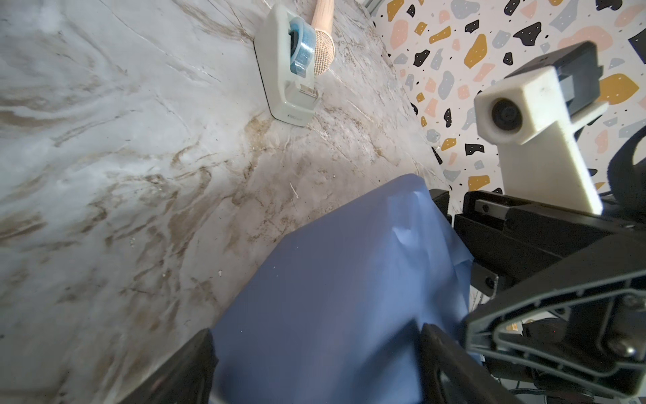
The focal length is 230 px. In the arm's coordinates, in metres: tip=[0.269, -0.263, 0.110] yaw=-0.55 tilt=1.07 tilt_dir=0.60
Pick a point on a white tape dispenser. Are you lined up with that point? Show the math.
White tape dispenser: at (286, 37)
Going straight down, the gripper lands at: (316, 344)
Error right in the image ≈ -0.006 m
Error up in the image ≈ 0.279 m
Image right, in the arm's axes = (cos(yaw), sin(yaw)) = (cos(-0.55), sin(-0.55)) = (0.853, -0.523)
Image up, in the arm's axes = (-sin(yaw), cos(yaw)) = (0.523, 0.853)
Move = error right · image right + error up · image up = -0.006 · (0.853, -0.523) + 0.279 · (0.523, 0.853) = (0.141, 0.241) m
New position = tip + move = (0.269, -0.263) + (0.141, 0.241) = (0.410, -0.022) m
Distance to move = √(0.141² + 0.241²) = 0.279 m
Lined up (within 0.02 m)? 0.279 ≥ 0.02, so no
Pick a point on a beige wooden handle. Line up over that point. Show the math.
Beige wooden handle: at (319, 20)
Going straight down, the gripper lands at: (316, 344)
Error right in the image ≈ 0.051 m
Error up in the image ≈ 0.405 m
Image right, in the arm's axes = (cos(yaw), sin(yaw)) = (cos(-0.55), sin(-0.55)) = (0.853, -0.523)
Image up, in the arm's axes = (-sin(yaw), cos(yaw)) = (0.523, 0.853)
Move = error right · image right + error up · image up = 0.051 · (0.853, -0.523) + 0.405 · (0.523, 0.853) = (0.255, 0.319) m
New position = tip + move = (0.269, -0.263) + (0.255, 0.319) = (0.524, 0.056) m
Distance to move = √(0.255² + 0.319²) = 0.408 m
Already lined up (within 0.02 m)? 0.408 ≥ 0.02, so no
